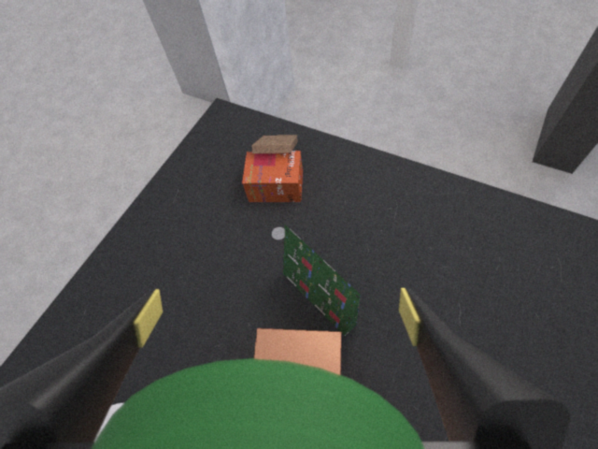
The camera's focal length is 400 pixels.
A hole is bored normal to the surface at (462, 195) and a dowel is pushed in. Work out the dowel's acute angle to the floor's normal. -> 0°
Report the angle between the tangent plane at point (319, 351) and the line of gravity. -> 90°
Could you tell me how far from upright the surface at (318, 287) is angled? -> 10°
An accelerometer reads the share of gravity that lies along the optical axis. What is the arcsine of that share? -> 60°
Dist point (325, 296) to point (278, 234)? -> 13.5 centimetres
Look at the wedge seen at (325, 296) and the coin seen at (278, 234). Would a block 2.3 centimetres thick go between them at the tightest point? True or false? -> true
